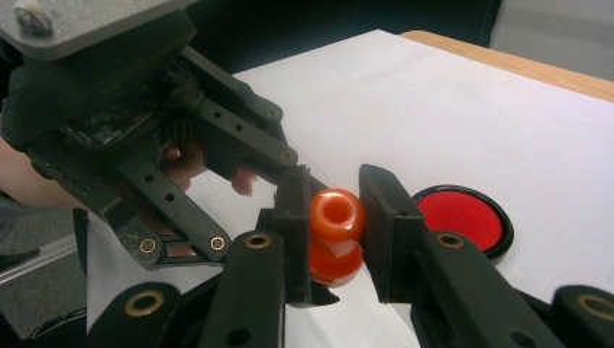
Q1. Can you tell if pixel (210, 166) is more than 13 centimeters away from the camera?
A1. Yes.

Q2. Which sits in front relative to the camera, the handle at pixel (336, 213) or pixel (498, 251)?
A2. handle at pixel (336, 213)

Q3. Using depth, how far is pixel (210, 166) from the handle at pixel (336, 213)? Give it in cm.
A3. 9.8

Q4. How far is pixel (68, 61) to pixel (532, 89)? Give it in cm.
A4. 43.5

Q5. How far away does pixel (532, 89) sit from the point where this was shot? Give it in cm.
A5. 36.3

